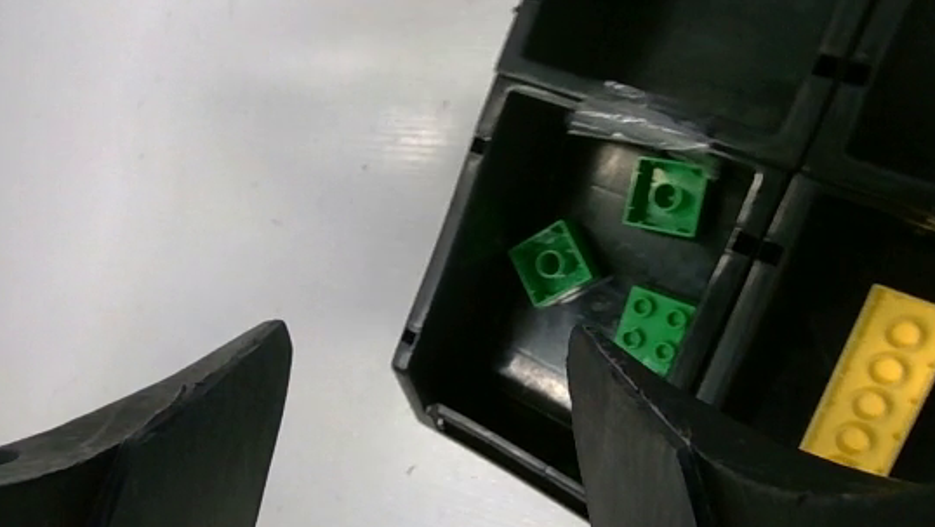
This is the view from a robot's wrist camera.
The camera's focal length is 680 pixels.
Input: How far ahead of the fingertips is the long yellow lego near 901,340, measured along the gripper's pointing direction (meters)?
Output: Approx. 0.067 meters.
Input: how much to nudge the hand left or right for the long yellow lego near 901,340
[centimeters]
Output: Looks like 18.5 centimeters to the right.
